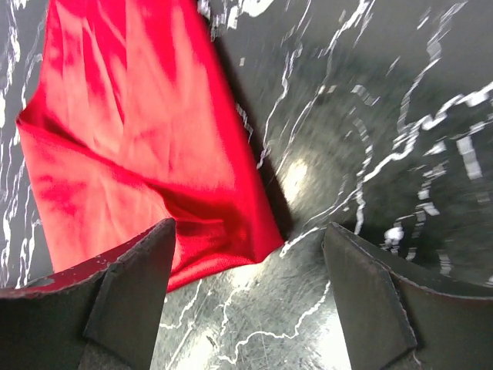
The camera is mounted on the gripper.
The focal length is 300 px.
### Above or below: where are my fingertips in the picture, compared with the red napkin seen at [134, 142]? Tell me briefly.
In the picture, the fingertips are below the red napkin seen at [134, 142].

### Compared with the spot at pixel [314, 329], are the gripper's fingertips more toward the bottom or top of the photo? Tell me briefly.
The gripper's fingertips are closer to the top edge than the spot at pixel [314, 329].

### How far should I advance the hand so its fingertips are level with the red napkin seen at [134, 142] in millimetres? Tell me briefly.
89 mm forward.

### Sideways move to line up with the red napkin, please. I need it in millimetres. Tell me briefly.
84 mm left or so.

